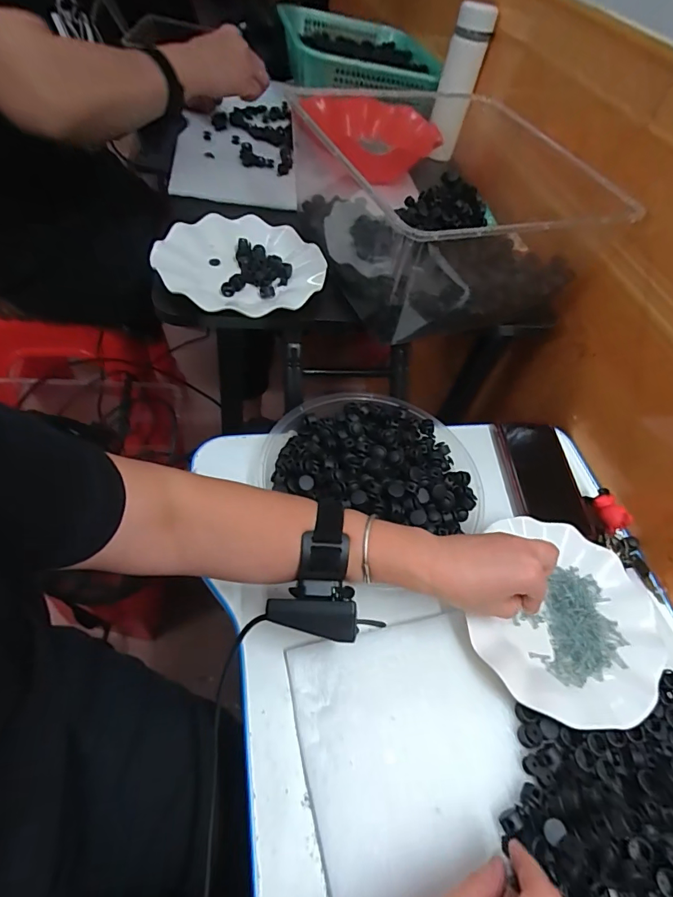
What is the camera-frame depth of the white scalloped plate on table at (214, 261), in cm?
52.9
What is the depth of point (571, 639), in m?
0.409
